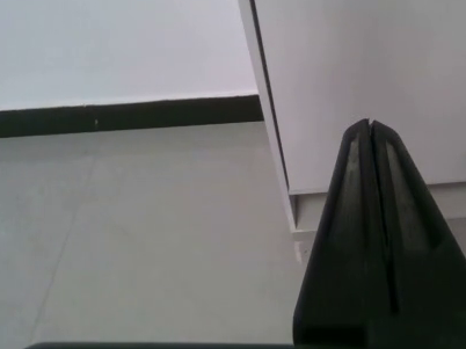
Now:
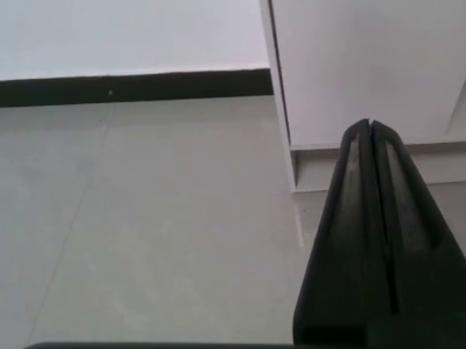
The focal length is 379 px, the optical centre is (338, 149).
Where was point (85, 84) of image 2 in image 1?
[68, 113]
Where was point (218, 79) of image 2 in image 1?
[211, 106]
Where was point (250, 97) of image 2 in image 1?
[242, 124]
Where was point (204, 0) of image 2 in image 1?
[193, 26]
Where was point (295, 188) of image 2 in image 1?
[294, 228]
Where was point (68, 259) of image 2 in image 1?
[48, 311]
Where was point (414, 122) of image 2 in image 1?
[424, 164]
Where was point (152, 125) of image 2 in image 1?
[141, 157]
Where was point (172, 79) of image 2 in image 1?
[161, 107]
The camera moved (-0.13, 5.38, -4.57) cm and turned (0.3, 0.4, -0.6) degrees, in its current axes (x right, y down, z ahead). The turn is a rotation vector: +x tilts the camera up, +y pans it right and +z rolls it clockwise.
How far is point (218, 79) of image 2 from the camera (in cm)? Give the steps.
Match in image 1: (211, 106)
Lens distortion: small
Without the rotation = (211, 106) rotated by (-0.3, -0.4, 0.6) degrees = (209, 107)
Parallax in y = 107 - 79 = 28 px
Pixels from centre = 107 - 149 = -42 px
Depth = (focal length * move down - pixels from centre * move ahead) / parallax = (379 * 5.38 - (-42) * (-4.57)) / 28 = (2039.02 - 191.94) / 28 = 1847.08 / 28 = 66.0 cm
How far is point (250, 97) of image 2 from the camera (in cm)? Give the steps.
Match in image 1: (242, 124)
Lens distortion: small
Without the rotation = (242, 124) rotated by (-0.3, -0.4, 0.6) degrees = (239, 125)
Parallax in y = 125 - 97 = 28 px
Pixels from centre = 125 - 149 = -24 px
Depth = (focal length * move down - pixels from centre * move ahead) / parallax = (379 * 5.38 - (-24) * (-4.57)) / 28 = (2039.02 - 109.68) / 28 = 1929.34 / 28 = 68.9 cm
